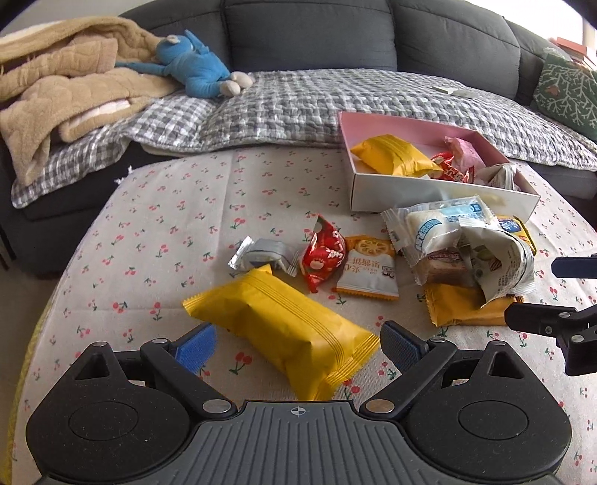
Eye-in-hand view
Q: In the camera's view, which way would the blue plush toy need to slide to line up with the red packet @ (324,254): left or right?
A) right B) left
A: A
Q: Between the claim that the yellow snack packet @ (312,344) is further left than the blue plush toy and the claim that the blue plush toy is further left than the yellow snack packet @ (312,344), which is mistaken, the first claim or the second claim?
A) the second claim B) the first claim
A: B
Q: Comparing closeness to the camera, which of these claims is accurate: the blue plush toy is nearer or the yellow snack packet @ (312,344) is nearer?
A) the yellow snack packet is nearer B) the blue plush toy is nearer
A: A
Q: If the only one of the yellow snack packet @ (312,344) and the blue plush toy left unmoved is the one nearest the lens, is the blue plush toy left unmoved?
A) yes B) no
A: B
